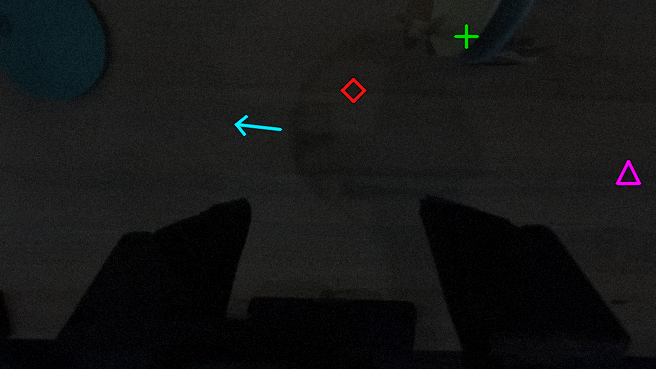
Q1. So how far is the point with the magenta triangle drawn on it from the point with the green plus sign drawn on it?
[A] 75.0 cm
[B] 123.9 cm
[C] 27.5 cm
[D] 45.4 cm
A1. C

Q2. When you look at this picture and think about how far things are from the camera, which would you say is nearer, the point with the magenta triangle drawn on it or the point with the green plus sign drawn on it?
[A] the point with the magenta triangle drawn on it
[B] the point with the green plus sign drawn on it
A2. B

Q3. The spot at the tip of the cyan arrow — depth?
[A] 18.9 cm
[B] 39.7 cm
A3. B

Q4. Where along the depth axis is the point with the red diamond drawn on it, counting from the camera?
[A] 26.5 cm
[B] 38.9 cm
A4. B

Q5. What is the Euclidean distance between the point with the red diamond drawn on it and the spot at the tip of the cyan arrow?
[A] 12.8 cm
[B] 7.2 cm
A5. A

